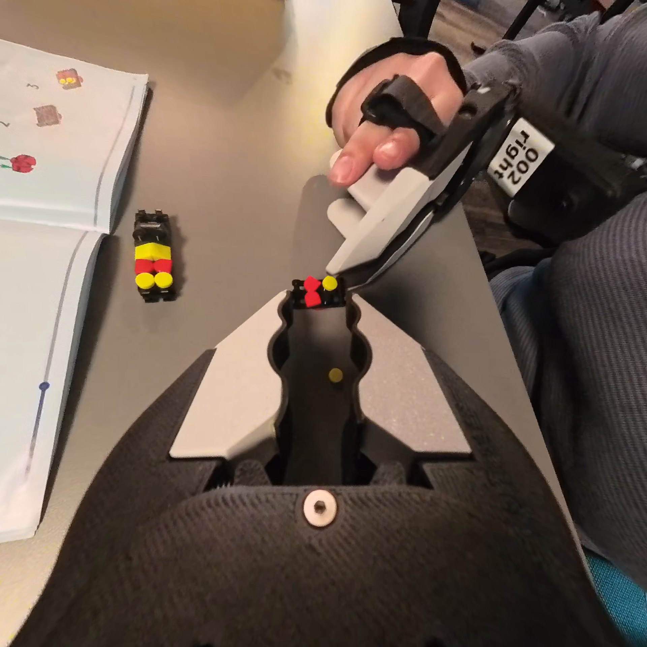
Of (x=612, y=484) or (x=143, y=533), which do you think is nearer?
(x=143, y=533)

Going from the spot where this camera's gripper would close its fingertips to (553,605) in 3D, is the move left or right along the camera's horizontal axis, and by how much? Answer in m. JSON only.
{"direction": "right", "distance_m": 0.033}

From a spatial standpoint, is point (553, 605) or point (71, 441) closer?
point (553, 605)

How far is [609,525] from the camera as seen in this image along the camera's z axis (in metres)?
0.173

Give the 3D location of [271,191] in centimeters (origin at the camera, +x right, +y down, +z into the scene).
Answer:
(-3.7, -9.5, 19.4)

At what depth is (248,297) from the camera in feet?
0.522

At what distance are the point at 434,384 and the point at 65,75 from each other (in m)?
0.280

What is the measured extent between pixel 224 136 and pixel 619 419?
323mm

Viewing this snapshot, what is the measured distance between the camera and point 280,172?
0.204 metres

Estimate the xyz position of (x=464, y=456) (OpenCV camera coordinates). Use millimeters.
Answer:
(33, 31, 63)

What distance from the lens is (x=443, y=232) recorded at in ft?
0.780

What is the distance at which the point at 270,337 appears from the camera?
3.90 inches

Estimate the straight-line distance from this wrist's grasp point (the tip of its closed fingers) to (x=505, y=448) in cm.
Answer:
10.7

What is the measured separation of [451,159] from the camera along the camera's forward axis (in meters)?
0.134

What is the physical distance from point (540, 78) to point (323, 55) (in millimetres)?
209

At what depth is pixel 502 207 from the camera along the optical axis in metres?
1.600

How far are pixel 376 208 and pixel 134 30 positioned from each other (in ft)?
0.834

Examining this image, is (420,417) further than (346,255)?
No

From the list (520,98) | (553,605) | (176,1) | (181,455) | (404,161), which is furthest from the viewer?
(176,1)

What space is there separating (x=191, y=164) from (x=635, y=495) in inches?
13.36

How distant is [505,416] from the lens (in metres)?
0.185

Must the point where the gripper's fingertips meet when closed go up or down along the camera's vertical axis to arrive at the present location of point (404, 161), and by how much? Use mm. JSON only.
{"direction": "up", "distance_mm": 69}

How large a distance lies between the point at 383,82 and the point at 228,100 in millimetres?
145

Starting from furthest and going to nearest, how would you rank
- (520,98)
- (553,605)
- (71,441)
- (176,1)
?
(176,1), (520,98), (71,441), (553,605)

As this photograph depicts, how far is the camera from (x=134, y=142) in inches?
6.78

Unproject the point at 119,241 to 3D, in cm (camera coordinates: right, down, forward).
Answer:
(-11.1, -4.5, 14.8)

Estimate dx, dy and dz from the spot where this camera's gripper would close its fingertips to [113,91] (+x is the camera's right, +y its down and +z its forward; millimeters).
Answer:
(-139, -138, 27)
